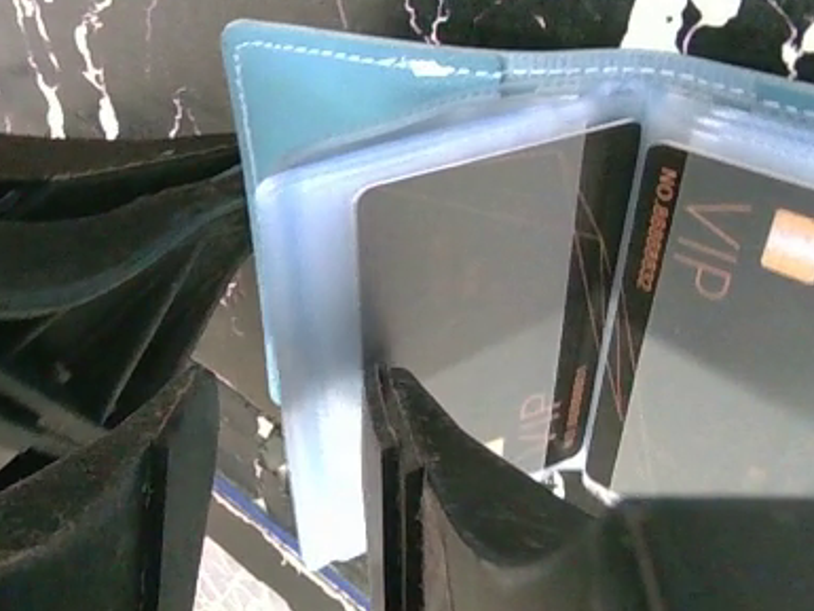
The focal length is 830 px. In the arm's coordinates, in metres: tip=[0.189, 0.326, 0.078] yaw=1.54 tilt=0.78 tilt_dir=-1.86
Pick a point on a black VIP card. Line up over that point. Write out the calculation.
Black VIP card: pixel (489, 256)
Going straight down, the gripper lands at: (317, 356)
Error right in the image ≈ 0.016 m
Error up in the image ≈ 0.017 m
Image right, in the arm's axes = (cos(yaw), sin(yaw)) = (cos(1.54), sin(1.54)) = (0.031, 1.000)
Image up, in the arm's axes = (-sin(yaw), cos(yaw)) = (-1.000, 0.031)
Move = error right × image right + error up × image up = 0.016 × (0.031, 1.000) + 0.017 × (-1.000, 0.031) = (-0.017, 0.017) m
Target = tip + move = (0.189, 0.326) + (-0.017, 0.017) = (0.172, 0.343) m
Length of the move = √((-0.017)² + 0.017²) = 0.024 m
Lined up already (within 0.02 m)? 0.024 ≥ 0.02, so no
